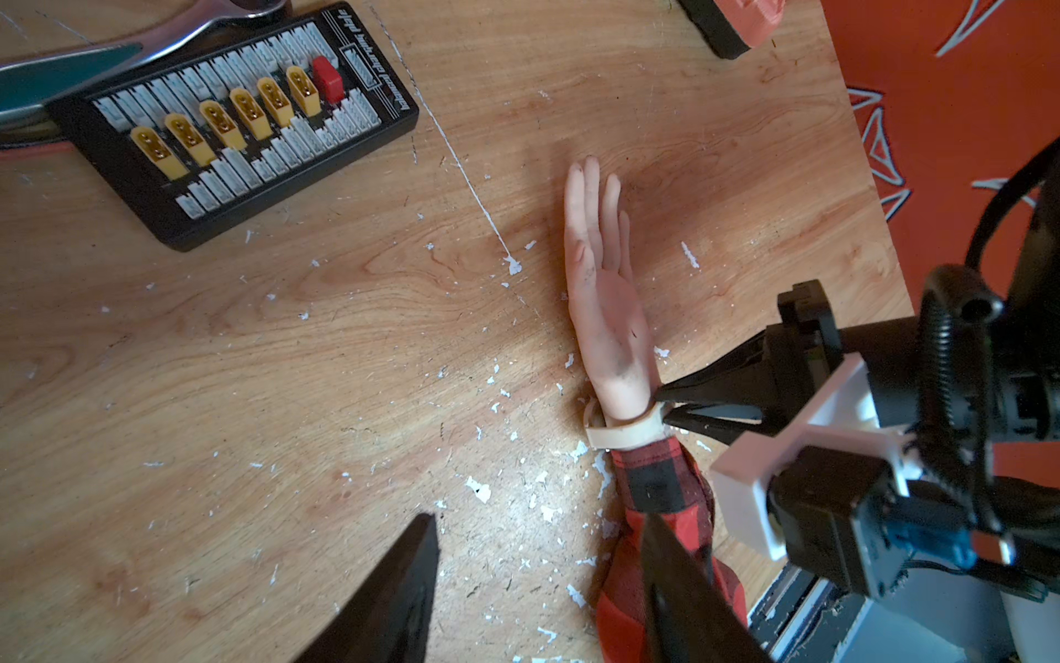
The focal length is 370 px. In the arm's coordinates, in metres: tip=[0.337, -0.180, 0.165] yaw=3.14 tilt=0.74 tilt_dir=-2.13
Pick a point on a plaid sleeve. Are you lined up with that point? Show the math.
Plaid sleeve: at (660, 482)
Spot straight below the gripper: (432, 440)
Gap right in the picture: about 0.145 m
Gap up in the picture: about -0.031 m
Picture right, in the arm's axes = (cos(yaw), sin(yaw)) = (cos(3.14), sin(3.14)) = (-1.000, 0.002)
Picture up, in the arm's axes = (-sin(yaw), cos(yaw)) = (-0.002, -1.000)
Move = gap right * picture right + gap up * picture up = 0.145 * (-1.000, 0.002) + (-0.031) * (-0.002, -1.000) = (-0.145, 0.031) m
New position = tip + move = (0.337, -0.180) + (-0.145, 0.031) = (0.192, -0.149) m
Length of the move = sqrt((-0.145)^2 + 0.031^2) = 0.148 m
Lined up (within 0.02 m)? 0.148 >= 0.02, so no
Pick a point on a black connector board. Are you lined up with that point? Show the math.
Black connector board: at (211, 132)
Spot straight below the gripper: (432, 440)
Gap right in the picture: about -0.113 m
Gap up in the picture: about 0.146 m
Picture right, in the arm's axes = (cos(yaw), sin(yaw)) = (cos(3.14), sin(3.14)) = (-1.000, 0.002)
Picture up, in the arm's axes = (-sin(yaw), cos(yaw)) = (-0.002, -1.000)
Move = gap right * picture right + gap up * picture up = -0.113 * (-1.000, 0.002) + 0.146 * (-0.002, -1.000) = (0.113, -0.146) m
New position = tip + move = (0.337, -0.180) + (0.113, -0.146) = (0.450, -0.326) m
Length of the move = sqrt(0.113^2 + (-0.146)^2) = 0.185 m
Lined up (within 0.02 m)? 0.185 >= 0.02, so no
